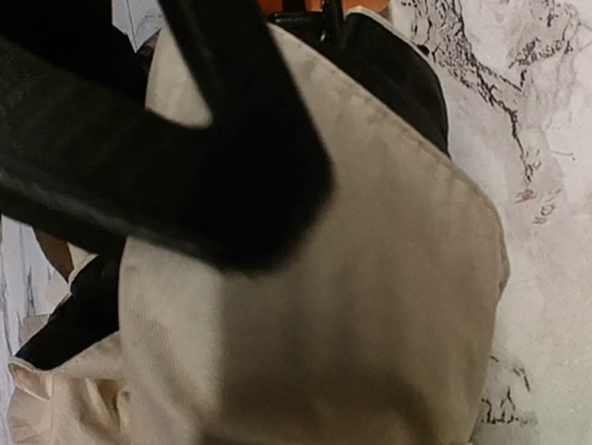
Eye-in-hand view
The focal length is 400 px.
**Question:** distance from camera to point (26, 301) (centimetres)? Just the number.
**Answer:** 26.7

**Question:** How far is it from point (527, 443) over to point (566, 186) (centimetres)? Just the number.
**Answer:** 6.5

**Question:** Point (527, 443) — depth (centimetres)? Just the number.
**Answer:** 8.0

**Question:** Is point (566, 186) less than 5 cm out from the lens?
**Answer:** No

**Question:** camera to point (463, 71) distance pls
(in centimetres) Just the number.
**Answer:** 9.6

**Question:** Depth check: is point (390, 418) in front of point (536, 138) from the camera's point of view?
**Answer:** Yes

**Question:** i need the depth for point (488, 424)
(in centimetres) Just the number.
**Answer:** 8.6

